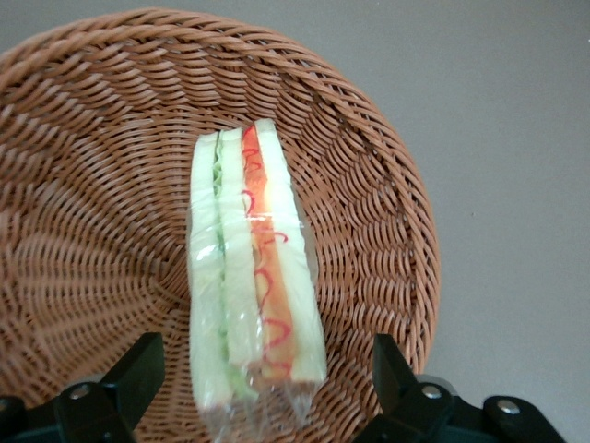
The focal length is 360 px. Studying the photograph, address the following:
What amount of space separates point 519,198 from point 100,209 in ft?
0.985

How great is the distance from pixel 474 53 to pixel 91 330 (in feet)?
1.081

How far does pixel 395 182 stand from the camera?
19.8 centimetres

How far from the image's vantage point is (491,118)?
265 mm

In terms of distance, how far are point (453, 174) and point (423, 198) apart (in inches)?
3.22

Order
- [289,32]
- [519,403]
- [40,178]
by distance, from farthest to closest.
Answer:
[289,32] > [40,178] > [519,403]

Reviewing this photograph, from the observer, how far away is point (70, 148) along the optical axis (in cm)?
22.0

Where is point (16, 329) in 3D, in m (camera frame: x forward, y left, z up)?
(0.222, 0.175, -0.065)

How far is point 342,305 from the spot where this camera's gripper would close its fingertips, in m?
0.092

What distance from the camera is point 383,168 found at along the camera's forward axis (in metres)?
0.203

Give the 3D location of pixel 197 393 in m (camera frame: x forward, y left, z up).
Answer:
(0.125, 0.035, -0.059)

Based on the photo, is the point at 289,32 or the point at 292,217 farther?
the point at 289,32

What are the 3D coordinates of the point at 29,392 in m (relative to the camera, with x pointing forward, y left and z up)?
(0.218, 0.165, -0.102)

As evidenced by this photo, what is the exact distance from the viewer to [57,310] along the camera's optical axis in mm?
229

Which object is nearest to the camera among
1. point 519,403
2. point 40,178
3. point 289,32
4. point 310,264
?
point 519,403

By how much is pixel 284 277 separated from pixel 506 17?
262 mm

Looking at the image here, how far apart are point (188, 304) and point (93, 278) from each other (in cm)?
6.3

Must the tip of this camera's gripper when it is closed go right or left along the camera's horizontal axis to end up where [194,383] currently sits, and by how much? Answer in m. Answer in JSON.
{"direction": "left", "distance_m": 0.025}

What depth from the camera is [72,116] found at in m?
0.208

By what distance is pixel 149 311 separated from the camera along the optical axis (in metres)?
0.238

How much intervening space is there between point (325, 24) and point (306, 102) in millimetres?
80

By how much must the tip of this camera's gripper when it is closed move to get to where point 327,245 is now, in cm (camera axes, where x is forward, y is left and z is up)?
(7.7, -3.2, 3.9)

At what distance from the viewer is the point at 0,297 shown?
21.9 centimetres

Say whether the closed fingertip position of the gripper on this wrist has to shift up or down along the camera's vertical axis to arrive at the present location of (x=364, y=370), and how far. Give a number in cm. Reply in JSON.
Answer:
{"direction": "down", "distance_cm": 3.9}

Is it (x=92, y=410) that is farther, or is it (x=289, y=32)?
(x=289, y=32)

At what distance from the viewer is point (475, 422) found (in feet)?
0.323

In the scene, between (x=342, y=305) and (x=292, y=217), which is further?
(x=342, y=305)
